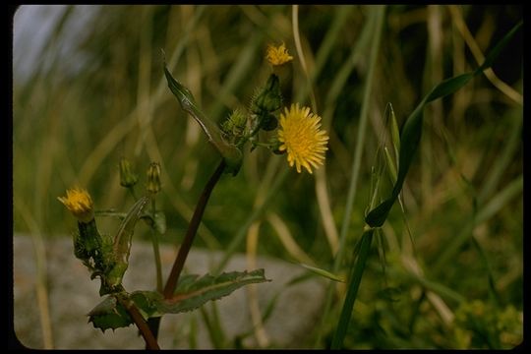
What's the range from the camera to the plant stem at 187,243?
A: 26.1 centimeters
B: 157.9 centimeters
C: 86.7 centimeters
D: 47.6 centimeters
D
